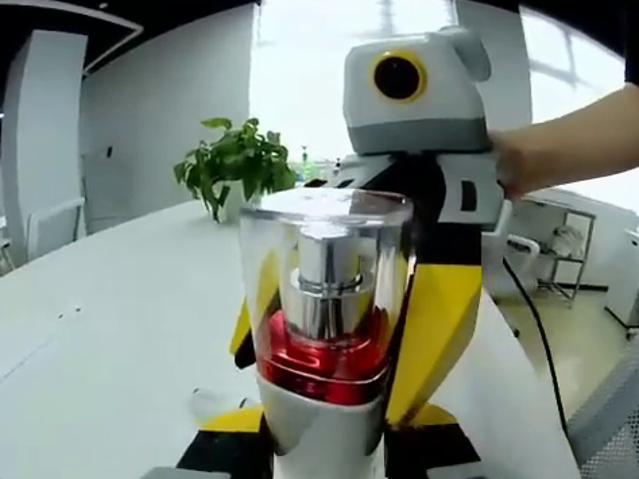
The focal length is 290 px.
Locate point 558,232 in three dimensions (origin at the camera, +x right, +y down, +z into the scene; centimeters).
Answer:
(195.6, -12.5, 173.3)

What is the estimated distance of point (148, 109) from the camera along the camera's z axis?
2.343m

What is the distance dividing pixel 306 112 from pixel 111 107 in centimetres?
234.4

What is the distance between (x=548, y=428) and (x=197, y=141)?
281.5 cm

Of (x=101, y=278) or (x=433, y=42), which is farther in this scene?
(x=101, y=278)

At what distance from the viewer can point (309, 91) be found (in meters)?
2.168

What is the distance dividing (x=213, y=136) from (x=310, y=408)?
267.1 centimetres

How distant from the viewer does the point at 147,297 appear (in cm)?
36.6

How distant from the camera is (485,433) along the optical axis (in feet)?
0.487

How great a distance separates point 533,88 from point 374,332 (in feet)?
9.495

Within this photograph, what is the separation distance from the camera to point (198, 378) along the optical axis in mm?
218

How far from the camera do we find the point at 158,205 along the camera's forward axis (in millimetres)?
2592

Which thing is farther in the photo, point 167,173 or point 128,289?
point 167,173

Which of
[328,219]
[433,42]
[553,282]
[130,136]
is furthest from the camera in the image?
[130,136]

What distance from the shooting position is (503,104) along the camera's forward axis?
1.855 meters

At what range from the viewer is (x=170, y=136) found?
7.837 ft

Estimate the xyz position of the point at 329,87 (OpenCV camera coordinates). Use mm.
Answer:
(76, -1275, 2137)

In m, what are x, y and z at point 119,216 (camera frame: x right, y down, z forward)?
(-2.297, -0.332, 2.692)

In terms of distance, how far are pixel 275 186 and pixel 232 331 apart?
639mm

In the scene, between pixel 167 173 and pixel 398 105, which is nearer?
pixel 398 105

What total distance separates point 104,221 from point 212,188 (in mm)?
2999

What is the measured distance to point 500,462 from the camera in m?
0.120

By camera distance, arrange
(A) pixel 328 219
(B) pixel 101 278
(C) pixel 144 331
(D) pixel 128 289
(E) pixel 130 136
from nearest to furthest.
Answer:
(A) pixel 328 219 < (C) pixel 144 331 < (D) pixel 128 289 < (B) pixel 101 278 < (E) pixel 130 136
